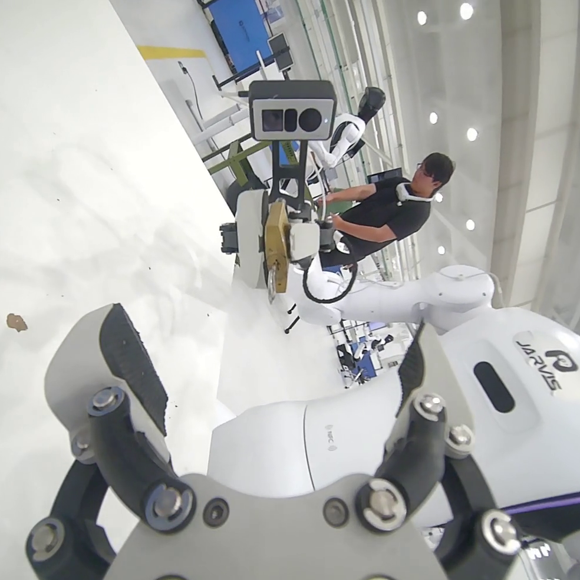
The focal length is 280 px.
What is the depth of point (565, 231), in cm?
329.2
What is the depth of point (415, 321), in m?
0.582
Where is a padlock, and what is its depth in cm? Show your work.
Pixel: (277, 235)
Edges: (276, 201), (277, 293)
Size in the image = sqrt((277 - 276)**2 + (293 - 201)**2) = 92 px
Real size ~ 5.4 cm
Depth = focal length * real size / size in the image = 280 * 5.4 / 92 = 16.4 cm
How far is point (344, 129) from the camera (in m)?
2.184
